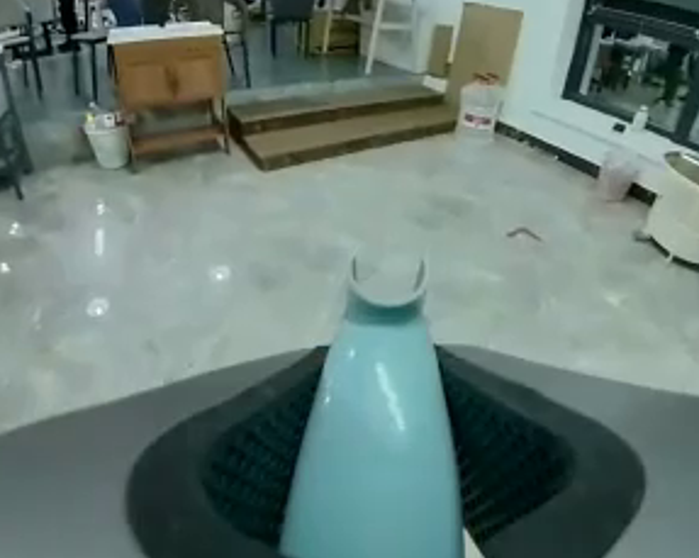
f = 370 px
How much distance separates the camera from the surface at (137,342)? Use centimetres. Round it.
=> 113 cm
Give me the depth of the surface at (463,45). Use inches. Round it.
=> 97 in
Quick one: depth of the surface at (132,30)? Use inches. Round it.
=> 59 in
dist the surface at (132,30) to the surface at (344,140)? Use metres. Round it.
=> 1.37 m
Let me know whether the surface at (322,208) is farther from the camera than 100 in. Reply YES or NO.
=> NO
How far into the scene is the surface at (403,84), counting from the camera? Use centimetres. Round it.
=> 268 cm
